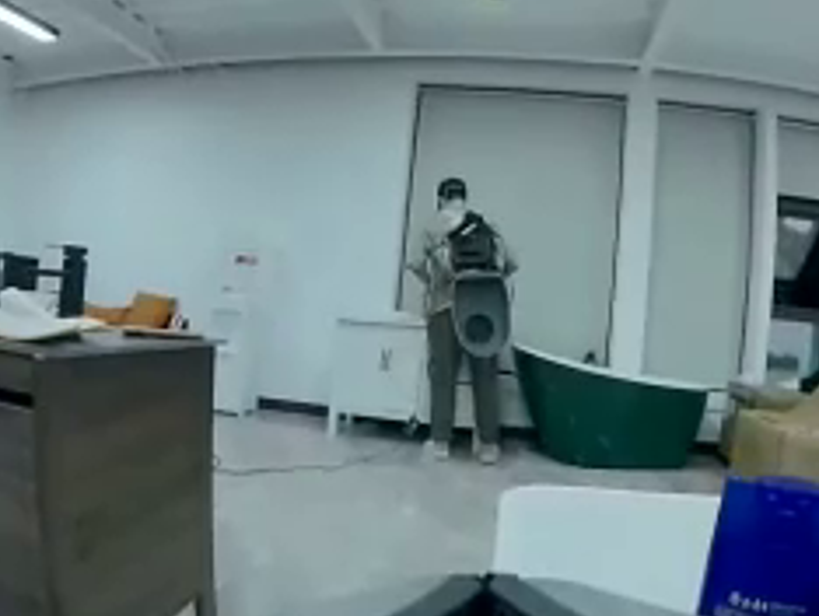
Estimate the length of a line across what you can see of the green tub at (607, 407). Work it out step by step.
Actual size ≈ 104.3 cm
Opposite edges: (526, 401), (694, 438)
Size in the image = √((694 − 526)² + (438 − 401)²) = 172 px
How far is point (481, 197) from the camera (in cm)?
362.7
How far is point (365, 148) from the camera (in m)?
3.602
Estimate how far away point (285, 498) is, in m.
2.084
